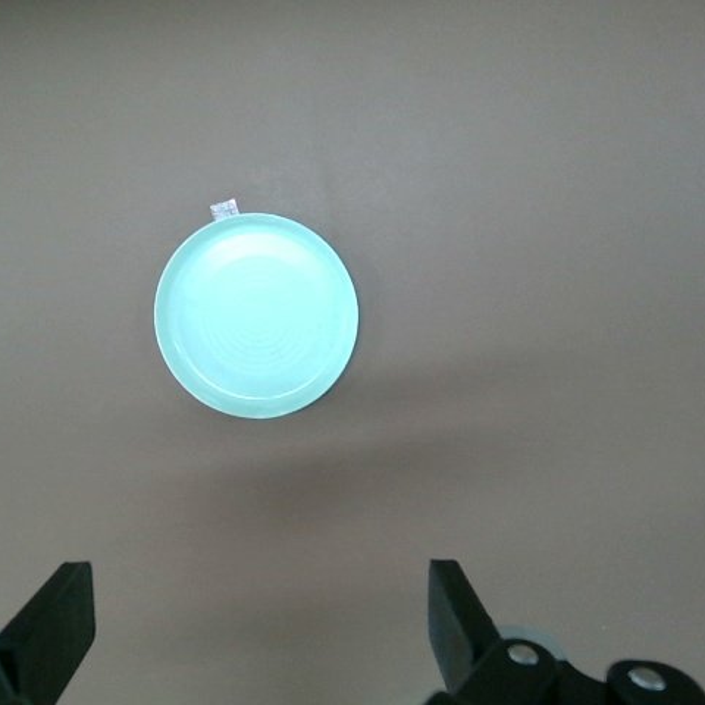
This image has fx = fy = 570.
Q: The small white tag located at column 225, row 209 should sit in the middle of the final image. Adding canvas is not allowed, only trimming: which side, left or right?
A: Right.
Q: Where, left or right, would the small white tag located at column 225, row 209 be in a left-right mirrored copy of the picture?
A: Right.
